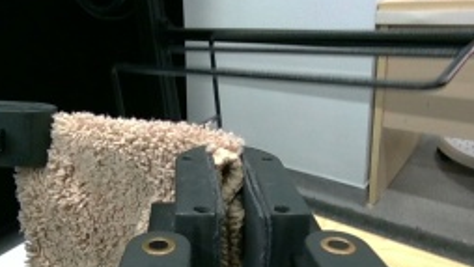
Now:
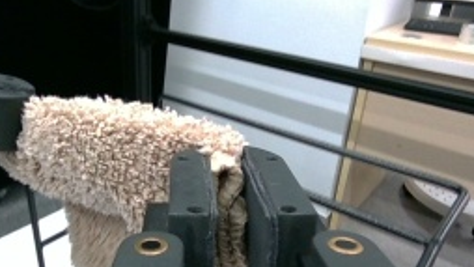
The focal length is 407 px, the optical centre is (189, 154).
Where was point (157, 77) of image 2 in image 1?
[179, 73]
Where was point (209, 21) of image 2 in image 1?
[222, 13]
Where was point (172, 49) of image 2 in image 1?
[190, 45]
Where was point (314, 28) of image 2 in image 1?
[325, 4]
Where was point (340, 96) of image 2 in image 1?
[361, 66]
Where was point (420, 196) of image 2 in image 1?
[458, 157]
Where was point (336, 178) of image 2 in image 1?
[368, 150]
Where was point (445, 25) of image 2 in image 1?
out of view
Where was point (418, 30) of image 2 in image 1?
out of view
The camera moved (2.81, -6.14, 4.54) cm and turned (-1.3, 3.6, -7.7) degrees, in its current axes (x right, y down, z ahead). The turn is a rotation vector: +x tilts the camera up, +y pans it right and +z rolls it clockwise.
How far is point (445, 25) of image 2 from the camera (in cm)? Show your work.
Match in image 1: out of view, so can't triangulate
Depth ~ 126.9 cm
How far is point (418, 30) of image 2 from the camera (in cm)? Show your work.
Match in image 1: out of view, so can't triangulate
Depth ~ 127.6 cm
